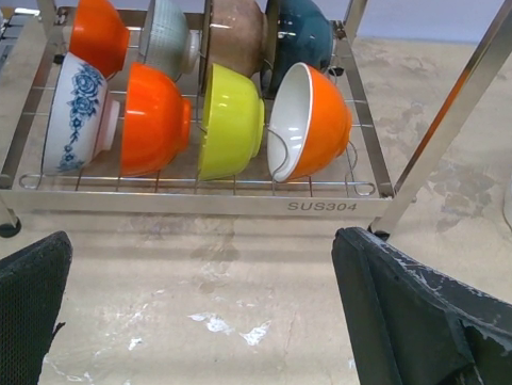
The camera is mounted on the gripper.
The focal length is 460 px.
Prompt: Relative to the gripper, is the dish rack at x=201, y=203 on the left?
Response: Yes.

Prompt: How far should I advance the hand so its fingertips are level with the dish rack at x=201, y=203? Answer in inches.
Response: 6.8 in.

